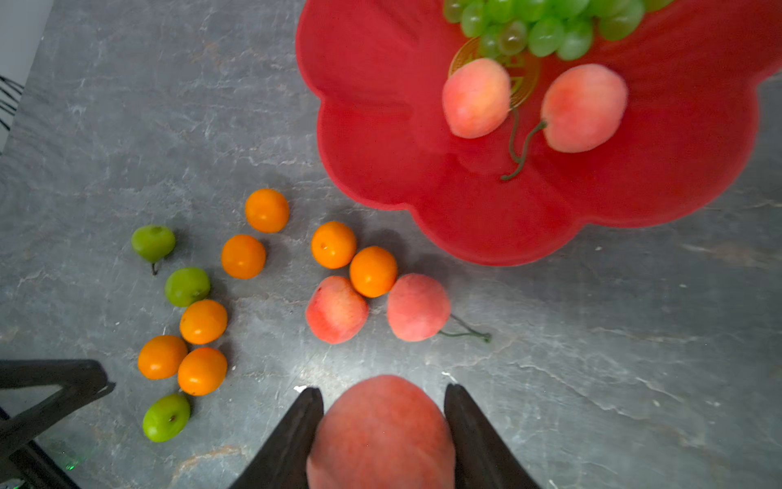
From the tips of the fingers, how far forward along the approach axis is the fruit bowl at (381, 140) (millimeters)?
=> 141
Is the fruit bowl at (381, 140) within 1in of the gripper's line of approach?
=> no
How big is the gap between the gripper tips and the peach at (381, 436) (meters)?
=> 0.022
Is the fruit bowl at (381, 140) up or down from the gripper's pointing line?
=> up
